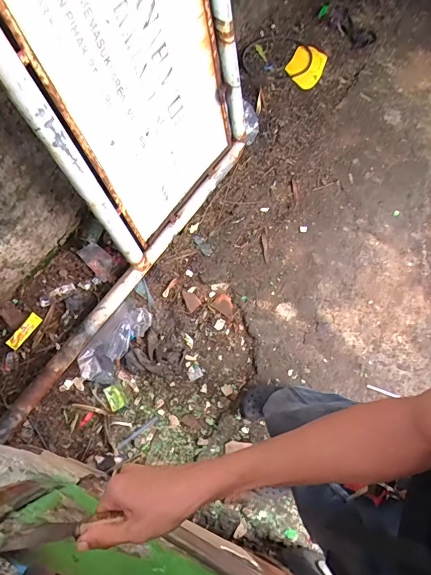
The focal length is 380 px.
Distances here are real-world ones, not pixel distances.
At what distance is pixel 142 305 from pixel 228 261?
33.7 cm

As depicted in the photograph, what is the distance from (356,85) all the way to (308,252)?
0.722 m

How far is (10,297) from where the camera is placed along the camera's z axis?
1.217m

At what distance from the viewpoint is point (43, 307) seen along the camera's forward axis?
4.070 feet

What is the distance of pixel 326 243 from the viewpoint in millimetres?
1417

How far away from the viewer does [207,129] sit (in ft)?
4.116

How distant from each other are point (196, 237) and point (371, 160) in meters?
0.763

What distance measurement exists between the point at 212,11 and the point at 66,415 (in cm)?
122.3

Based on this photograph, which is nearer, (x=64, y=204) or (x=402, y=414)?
(x=402, y=414)

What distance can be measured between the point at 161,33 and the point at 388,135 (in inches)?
39.83

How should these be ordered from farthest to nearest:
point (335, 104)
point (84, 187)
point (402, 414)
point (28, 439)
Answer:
point (335, 104) → point (28, 439) → point (84, 187) → point (402, 414)

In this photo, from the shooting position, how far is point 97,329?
122.3 cm

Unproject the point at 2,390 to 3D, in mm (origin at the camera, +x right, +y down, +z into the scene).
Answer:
(-657, 318, 1184)

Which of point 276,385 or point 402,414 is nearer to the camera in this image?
point 402,414

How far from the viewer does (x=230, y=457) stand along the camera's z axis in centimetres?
39.2

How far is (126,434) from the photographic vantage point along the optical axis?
123.1cm

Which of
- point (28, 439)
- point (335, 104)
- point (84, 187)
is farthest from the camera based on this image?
point (335, 104)

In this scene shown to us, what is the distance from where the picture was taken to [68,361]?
1.174m

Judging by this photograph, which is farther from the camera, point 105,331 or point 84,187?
point 105,331

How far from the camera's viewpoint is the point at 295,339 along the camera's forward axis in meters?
1.316

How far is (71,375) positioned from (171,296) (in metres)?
0.409

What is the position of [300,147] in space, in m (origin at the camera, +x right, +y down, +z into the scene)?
(0.327, -0.543, 1.485)

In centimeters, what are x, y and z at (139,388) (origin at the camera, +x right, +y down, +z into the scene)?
(-25.0, 33.2, 126.1)
